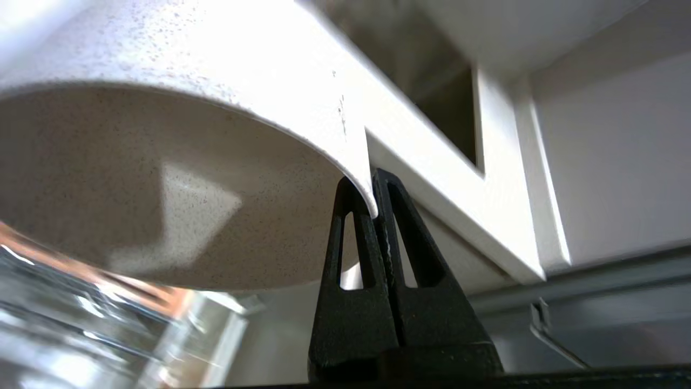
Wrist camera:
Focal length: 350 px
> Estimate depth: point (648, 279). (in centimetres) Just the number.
50.8
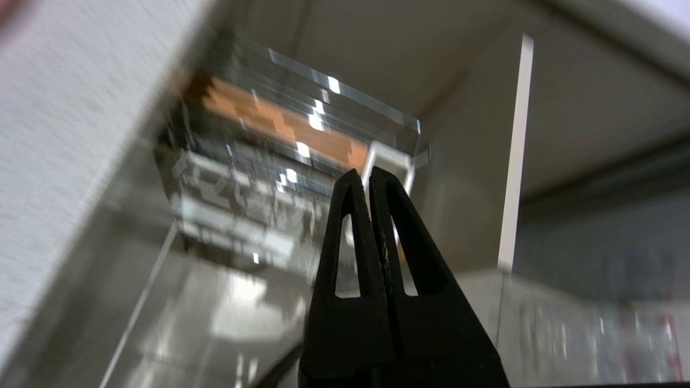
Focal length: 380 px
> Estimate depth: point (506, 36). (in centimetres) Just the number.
53.5
